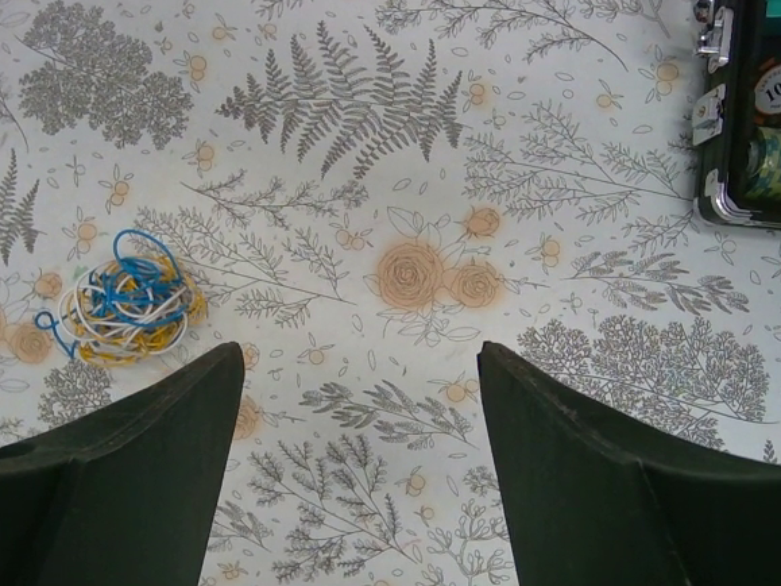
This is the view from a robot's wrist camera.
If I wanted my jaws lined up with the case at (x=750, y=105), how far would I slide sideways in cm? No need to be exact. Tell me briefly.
About 21 cm right, I think.
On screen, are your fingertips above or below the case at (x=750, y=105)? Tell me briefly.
The fingertips appear below the case at (x=750, y=105) in the photo.
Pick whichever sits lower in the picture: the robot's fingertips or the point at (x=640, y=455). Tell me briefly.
In the picture, the point at (x=640, y=455) appears lower than the robot's fingertips.
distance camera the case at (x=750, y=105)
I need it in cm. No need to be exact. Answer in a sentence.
It's 28 cm away.
